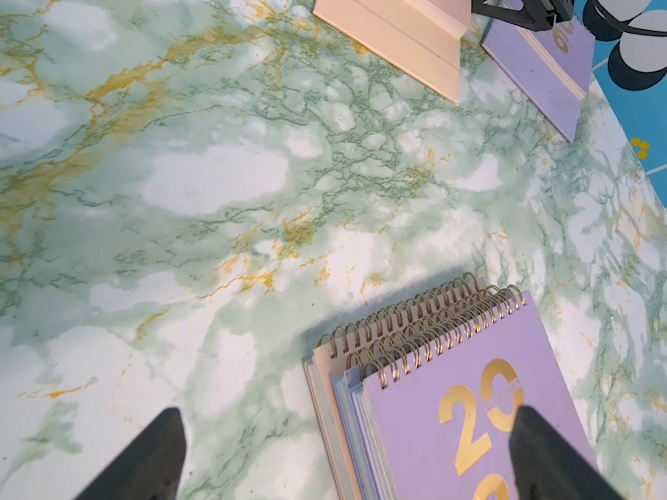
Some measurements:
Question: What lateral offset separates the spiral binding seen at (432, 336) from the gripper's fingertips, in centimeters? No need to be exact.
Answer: 5 to the right

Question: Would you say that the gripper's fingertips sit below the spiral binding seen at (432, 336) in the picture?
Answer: yes

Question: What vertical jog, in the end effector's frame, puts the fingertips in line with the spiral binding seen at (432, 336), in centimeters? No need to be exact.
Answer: 8 down

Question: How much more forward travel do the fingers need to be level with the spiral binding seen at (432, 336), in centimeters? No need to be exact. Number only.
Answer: 11

